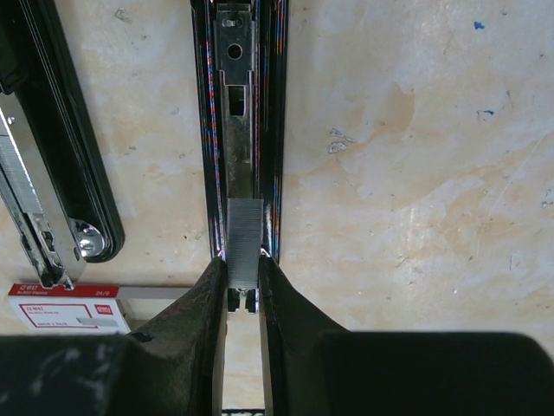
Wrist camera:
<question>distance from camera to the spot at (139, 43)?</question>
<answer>Around 5 in</answer>
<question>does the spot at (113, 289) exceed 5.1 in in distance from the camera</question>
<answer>Yes</answer>
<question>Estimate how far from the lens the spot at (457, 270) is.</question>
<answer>Around 8 in</answer>
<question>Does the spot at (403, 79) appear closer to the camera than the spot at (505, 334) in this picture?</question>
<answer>No</answer>
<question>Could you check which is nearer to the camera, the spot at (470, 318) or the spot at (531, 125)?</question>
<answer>The spot at (531, 125)</answer>
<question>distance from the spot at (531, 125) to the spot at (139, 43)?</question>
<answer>Around 6 in</answer>
